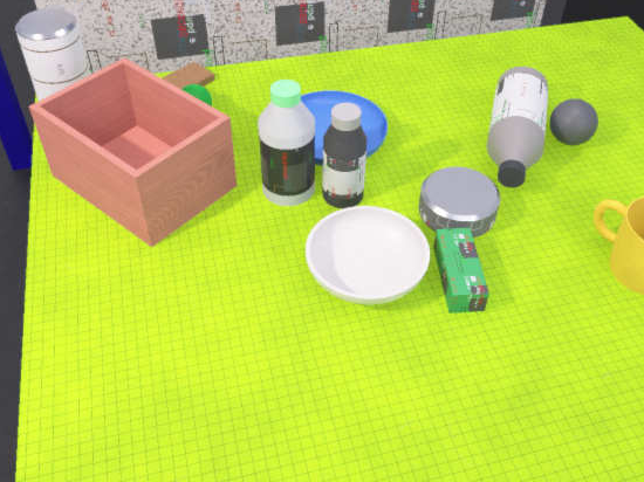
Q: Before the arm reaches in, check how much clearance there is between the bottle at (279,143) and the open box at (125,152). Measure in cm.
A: 3 cm
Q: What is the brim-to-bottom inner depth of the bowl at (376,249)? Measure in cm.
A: 3 cm
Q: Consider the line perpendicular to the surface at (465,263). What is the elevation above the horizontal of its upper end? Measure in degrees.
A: 90°
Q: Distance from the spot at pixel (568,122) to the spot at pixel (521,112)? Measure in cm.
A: 7 cm
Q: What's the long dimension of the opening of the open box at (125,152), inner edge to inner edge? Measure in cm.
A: 15 cm
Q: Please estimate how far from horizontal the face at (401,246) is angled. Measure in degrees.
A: 35°
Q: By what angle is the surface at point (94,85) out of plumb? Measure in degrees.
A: 1°
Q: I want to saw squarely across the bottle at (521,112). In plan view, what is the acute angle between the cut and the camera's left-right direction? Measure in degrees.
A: 15°
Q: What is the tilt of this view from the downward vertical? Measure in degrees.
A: 43°
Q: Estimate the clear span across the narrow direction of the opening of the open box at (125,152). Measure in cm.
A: 11 cm
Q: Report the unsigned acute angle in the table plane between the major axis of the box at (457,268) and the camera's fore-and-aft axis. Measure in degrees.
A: 4°
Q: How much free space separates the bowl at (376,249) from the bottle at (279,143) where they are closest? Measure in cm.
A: 6 cm
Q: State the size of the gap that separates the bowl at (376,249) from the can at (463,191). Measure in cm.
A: 3 cm
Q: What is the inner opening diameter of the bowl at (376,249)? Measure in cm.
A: 11 cm
